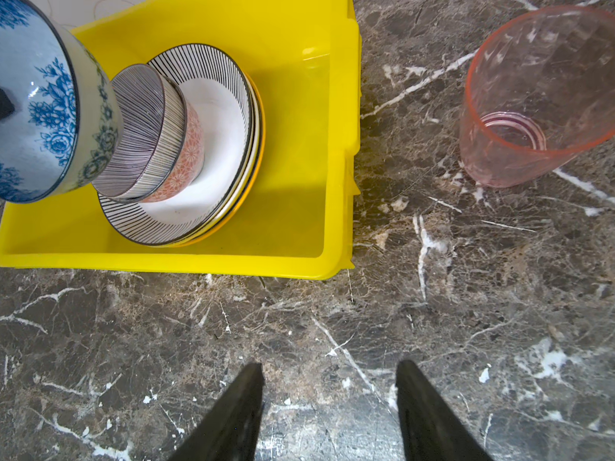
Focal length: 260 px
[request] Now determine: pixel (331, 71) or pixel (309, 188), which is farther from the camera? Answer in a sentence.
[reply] Pixel (309, 188) is further.
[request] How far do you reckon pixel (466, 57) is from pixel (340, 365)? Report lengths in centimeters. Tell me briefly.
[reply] 29.7 cm
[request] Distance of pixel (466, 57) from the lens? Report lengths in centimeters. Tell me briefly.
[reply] 23.4 cm.
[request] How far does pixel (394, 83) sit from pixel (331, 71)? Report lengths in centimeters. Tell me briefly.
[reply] roughly 11.8 cm
